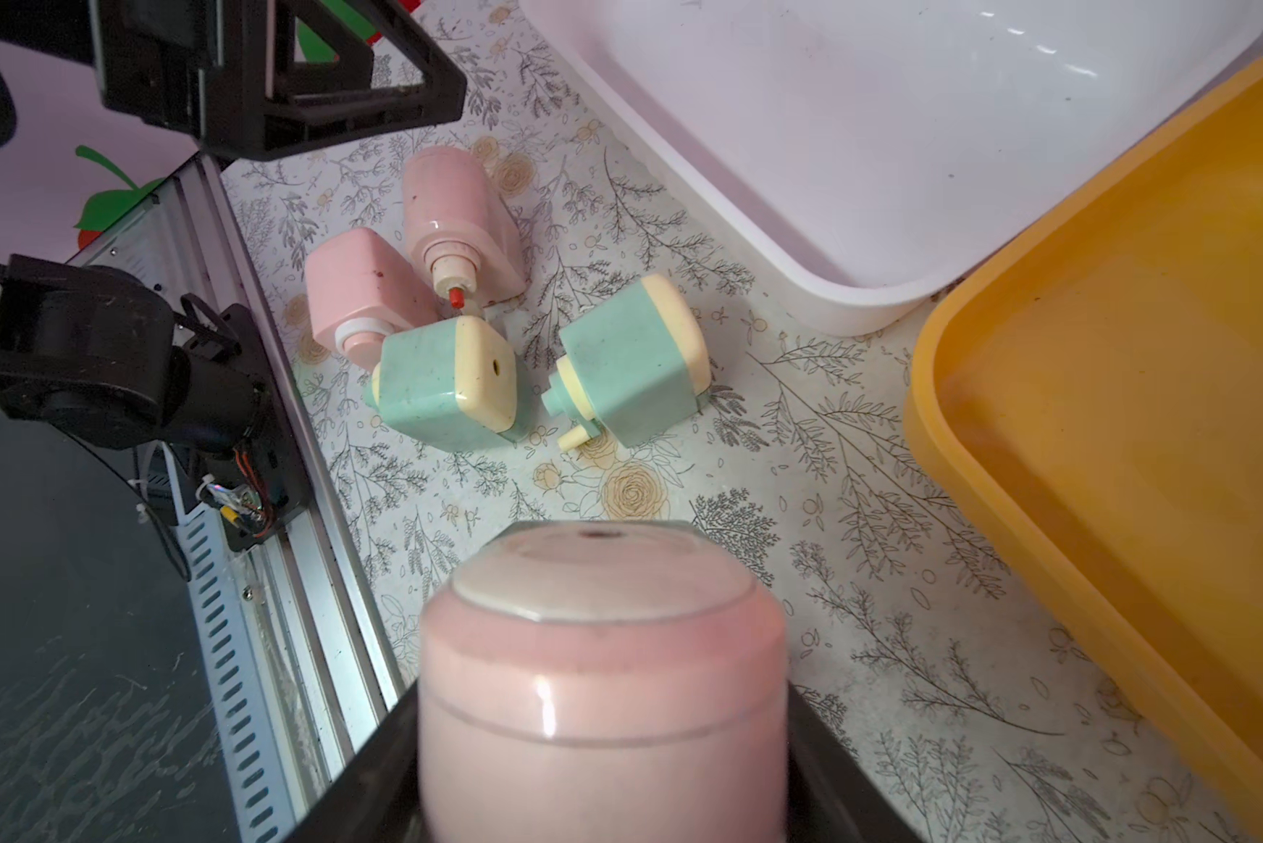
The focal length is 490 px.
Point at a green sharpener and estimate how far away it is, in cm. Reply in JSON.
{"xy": [447, 383], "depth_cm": 26.1}
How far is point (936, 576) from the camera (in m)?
0.246
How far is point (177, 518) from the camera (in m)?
0.383
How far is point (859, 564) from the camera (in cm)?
25.6
